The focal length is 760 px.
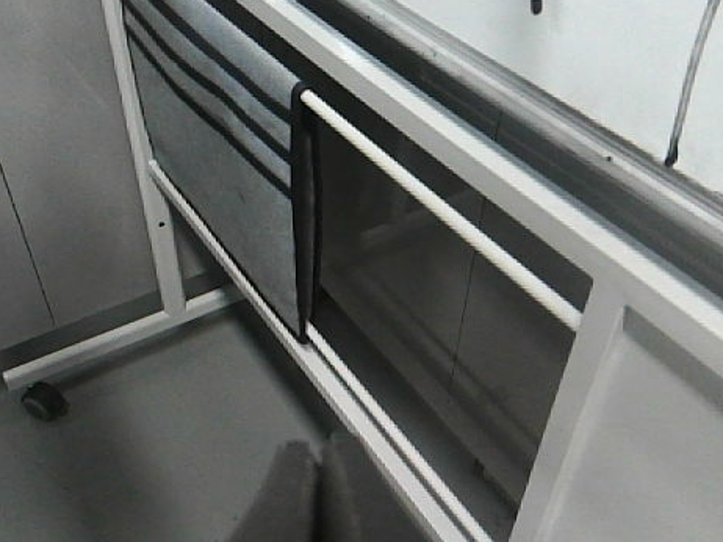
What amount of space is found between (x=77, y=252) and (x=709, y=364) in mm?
938

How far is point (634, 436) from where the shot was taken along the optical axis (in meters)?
0.411

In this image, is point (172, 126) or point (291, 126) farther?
point (172, 126)

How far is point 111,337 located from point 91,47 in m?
0.473

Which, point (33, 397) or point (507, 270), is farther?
point (33, 397)

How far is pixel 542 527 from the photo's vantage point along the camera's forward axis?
0.510 meters

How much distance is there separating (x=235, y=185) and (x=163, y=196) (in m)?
0.354

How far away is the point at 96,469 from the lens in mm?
1128

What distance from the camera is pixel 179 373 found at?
125.7 cm

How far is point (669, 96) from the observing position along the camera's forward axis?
0.315 meters

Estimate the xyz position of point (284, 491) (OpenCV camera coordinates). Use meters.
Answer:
(-0.010, 0.027, 0.094)

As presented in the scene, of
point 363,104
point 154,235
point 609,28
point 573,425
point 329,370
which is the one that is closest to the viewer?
point 609,28

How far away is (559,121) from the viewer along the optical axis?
366 millimetres

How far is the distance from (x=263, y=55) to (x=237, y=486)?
701mm

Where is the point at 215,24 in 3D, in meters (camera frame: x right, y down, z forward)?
(-0.128, -0.215, 0.673)

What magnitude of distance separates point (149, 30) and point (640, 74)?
630 mm

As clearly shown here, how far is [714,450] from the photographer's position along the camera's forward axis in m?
0.369

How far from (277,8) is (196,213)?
16.61 inches

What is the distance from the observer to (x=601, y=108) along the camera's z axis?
34.7cm

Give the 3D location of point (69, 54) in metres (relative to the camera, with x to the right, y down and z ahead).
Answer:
(-0.354, -0.262, 0.925)

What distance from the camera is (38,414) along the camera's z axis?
1.166 metres

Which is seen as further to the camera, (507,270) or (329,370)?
(329,370)

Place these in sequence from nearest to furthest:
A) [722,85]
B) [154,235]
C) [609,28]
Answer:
[722,85] < [609,28] < [154,235]
